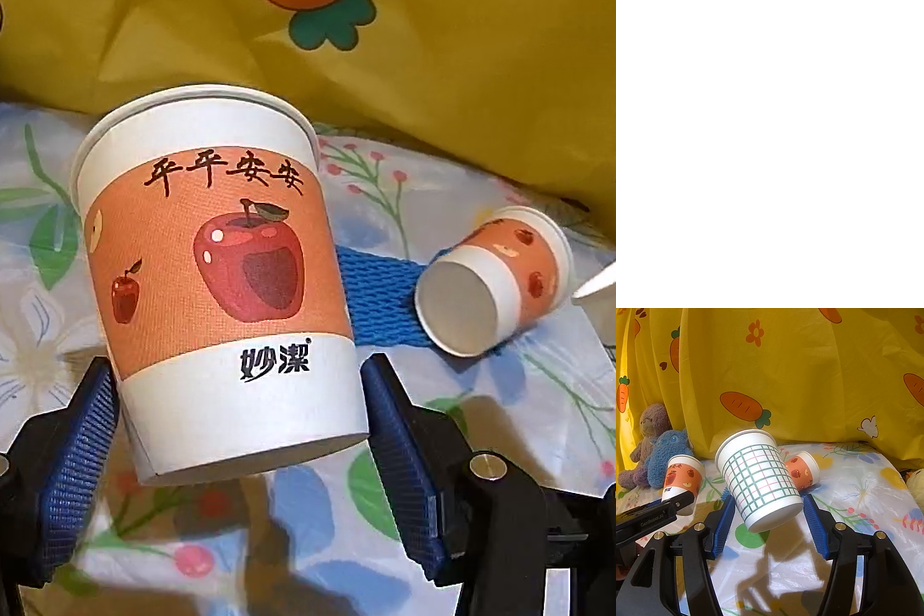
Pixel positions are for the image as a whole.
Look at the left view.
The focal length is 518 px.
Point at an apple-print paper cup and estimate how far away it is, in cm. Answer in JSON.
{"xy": [217, 278], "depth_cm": 9.8}
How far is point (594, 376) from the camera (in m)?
0.264
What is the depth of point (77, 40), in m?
0.279
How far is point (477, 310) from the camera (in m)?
0.235
